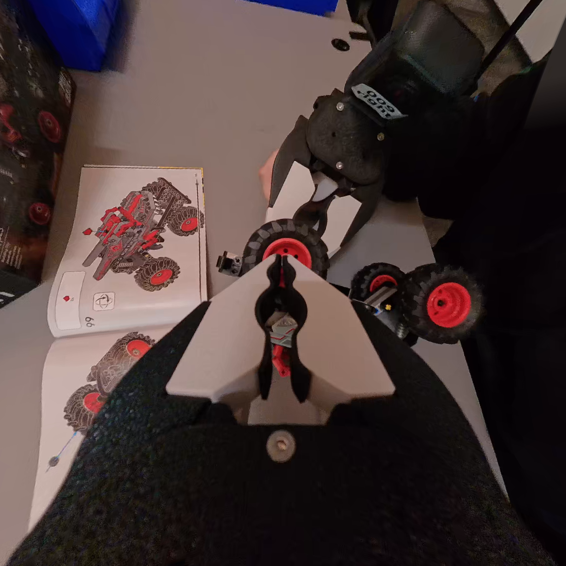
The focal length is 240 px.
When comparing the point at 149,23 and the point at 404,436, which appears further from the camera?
the point at 149,23

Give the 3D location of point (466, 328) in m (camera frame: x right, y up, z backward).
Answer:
(0.125, -0.031, -0.161)

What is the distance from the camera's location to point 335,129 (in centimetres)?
18.5

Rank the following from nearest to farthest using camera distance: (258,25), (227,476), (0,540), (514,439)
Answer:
(227,476) → (0,540) → (514,439) → (258,25)

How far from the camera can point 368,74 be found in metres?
0.14

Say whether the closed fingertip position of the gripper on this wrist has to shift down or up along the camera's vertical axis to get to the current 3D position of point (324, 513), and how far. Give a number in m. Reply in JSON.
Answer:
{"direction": "down", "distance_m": 0.055}

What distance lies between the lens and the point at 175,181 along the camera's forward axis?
0.915ft

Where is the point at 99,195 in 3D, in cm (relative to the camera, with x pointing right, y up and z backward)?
(-19.8, 9.4, -25.6)

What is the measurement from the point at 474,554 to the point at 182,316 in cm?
22.4

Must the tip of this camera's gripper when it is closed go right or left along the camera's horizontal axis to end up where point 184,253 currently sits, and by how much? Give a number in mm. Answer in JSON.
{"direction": "left", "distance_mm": 102}

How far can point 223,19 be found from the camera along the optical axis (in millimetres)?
392

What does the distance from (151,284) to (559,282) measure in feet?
1.16

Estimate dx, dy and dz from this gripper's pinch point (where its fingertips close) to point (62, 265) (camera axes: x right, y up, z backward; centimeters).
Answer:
(-20.1, 0.2, -6.4)

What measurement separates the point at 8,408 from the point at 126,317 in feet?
0.34

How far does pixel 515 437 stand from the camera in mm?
228

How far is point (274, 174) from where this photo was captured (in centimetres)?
18.4

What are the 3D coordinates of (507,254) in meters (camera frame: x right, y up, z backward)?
(0.228, 0.029, -0.242)

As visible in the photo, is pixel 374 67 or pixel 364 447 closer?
pixel 364 447

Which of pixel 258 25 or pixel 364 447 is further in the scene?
pixel 258 25

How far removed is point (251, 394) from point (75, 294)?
0.22m

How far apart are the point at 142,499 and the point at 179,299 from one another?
7.66 inches

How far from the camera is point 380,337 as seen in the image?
0.08 m

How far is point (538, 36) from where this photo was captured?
193.2 cm

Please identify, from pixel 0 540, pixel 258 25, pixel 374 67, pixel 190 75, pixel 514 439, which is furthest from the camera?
pixel 258 25

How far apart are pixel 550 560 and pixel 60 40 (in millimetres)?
500

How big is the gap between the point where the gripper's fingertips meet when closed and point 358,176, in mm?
104

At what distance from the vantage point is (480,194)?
11.20 inches
